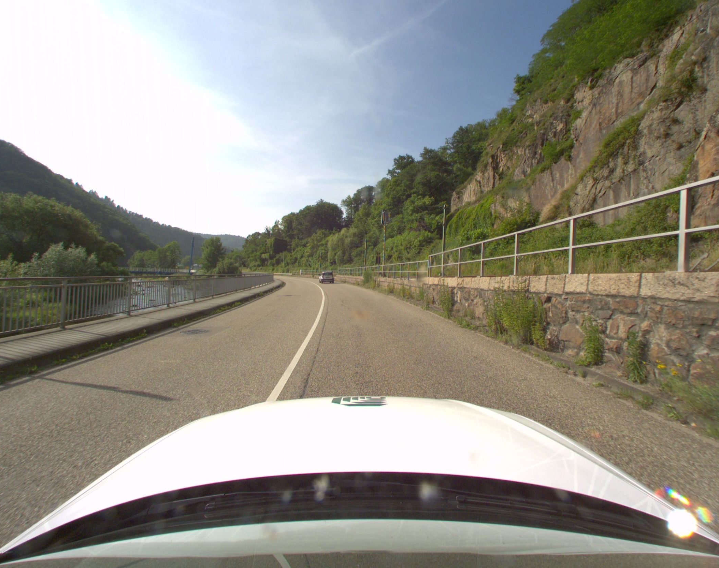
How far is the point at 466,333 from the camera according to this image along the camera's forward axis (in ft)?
26.7

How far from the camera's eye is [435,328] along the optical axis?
8.96 metres

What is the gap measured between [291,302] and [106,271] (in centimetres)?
7902

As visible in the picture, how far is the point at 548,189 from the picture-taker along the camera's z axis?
31.0m

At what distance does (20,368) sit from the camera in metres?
5.22

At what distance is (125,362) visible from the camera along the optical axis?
5907mm

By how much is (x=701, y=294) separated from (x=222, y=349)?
729cm

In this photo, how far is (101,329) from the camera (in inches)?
314

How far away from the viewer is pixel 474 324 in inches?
341

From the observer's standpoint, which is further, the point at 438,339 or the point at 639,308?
the point at 438,339

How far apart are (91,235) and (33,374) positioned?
72.8m

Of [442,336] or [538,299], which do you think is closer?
[538,299]

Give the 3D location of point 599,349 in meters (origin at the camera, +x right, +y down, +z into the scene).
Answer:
(3.53, 0.95, 4.98)

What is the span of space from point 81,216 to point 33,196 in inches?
271

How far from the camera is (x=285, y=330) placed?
8959mm

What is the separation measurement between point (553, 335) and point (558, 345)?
0.20 metres

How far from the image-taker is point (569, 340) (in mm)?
5704

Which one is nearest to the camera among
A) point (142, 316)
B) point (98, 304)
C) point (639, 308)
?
point (639, 308)

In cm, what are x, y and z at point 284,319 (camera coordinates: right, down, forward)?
(-253, 117, 1123)

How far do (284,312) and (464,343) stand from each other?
318 inches

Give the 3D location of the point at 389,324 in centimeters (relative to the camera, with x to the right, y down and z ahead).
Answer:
(86, 114, 953)

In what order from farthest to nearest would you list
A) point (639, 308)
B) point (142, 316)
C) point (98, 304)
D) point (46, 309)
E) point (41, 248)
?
point (41, 248), point (142, 316), point (98, 304), point (46, 309), point (639, 308)

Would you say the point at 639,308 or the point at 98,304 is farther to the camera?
the point at 98,304
